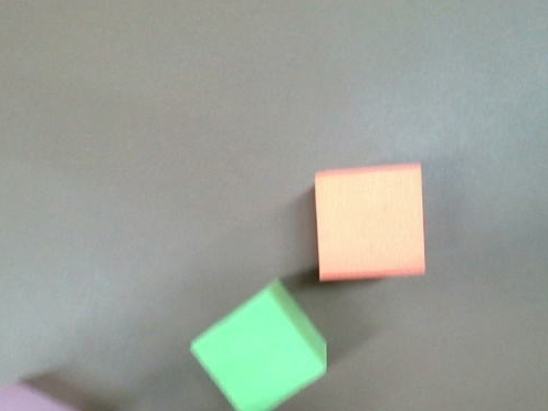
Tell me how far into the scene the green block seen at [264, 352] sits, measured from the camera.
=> ~9.8 inches
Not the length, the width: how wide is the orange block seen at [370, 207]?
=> ~2.2 inches
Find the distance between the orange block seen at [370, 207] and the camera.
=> ~9.3 inches
